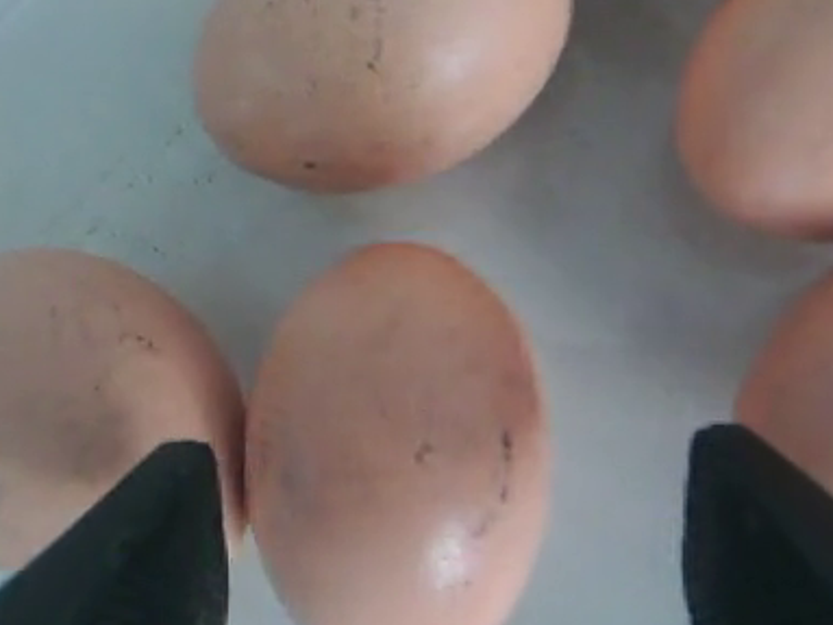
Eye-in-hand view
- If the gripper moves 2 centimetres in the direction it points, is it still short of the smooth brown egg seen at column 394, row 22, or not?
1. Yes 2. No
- 1
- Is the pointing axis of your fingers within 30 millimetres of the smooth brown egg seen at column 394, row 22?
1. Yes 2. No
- 2
